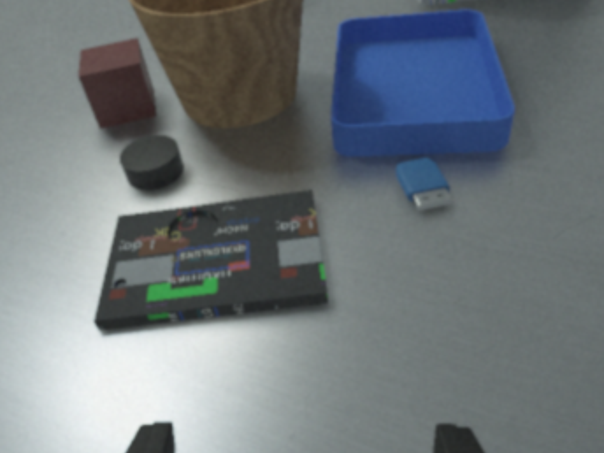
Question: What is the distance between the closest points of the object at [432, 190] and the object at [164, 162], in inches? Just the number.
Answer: 5.6

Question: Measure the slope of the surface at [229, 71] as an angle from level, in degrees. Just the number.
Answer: 80

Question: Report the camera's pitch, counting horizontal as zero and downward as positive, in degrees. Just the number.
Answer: 43

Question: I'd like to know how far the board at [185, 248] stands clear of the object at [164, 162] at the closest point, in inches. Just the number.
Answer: 1.2

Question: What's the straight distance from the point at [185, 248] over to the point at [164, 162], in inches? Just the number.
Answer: 3.0

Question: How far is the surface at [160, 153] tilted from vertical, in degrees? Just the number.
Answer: 89

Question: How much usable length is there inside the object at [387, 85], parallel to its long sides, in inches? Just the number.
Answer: 6.1

